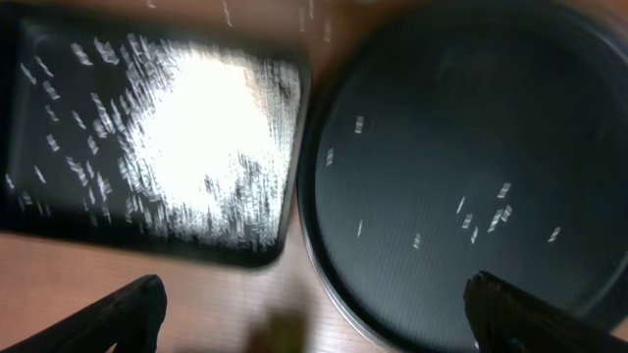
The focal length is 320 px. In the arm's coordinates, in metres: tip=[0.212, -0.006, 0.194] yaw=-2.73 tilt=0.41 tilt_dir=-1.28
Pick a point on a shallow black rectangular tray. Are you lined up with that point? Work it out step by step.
Shallow black rectangular tray: pixel (44, 210)
Going straight down, the gripper lands at: (302, 205)
Error right in the picture ≈ -0.237 m
Error up in the picture ≈ -0.008 m
Picture right, in the arm's axes = (cos(yaw), sin(yaw)) = (cos(-2.73), sin(-2.73)) = (-0.916, -0.400)
Picture up, in the arm's axes = (-sin(yaw), cos(yaw)) = (0.400, -0.916)
Move = error right · picture right + error up · picture up = -0.237 · (-0.916, -0.400) + (-0.008) · (0.400, -0.916) = (0.214, 0.102) m
Goal = tip + move = (0.212, -0.006) + (0.214, 0.102) = (0.426, 0.096) m
Length of the move = √(0.214² + 0.102²) = 0.237 m
Lined up (within 0.02 m)? 0.237 ≥ 0.02, so no
